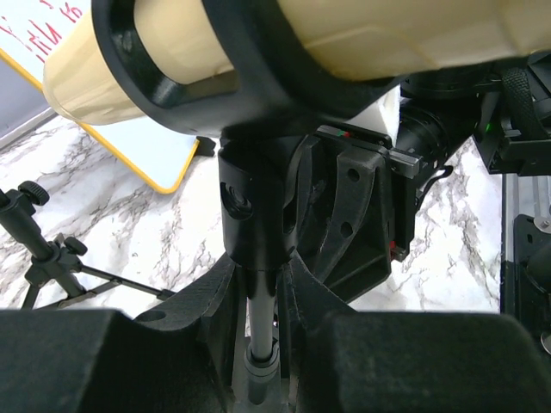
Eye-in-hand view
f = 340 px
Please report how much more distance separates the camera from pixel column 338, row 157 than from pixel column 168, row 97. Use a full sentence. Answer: In this image, pixel column 338, row 157 is behind pixel column 168, row 97 by roughly 3.9 in.
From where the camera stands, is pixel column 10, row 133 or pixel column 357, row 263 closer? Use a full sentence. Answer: Pixel column 10, row 133 and pixel column 357, row 263 differ in depth, and the closer of them is pixel column 357, row 263.
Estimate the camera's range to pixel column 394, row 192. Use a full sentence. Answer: In camera coordinates, pixel column 394, row 192 has a depth of 7.8 in.
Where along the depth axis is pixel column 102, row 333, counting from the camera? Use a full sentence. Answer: From the lens, pixel column 102, row 333 is about 1.3 in away.
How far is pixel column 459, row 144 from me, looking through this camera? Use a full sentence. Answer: The estimated depth of pixel column 459, row 144 from the camera is 9.5 in.
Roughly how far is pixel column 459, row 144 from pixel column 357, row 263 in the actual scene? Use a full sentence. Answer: The vector from pixel column 459, row 144 to pixel column 357, row 263 has a length of 4.6 in.
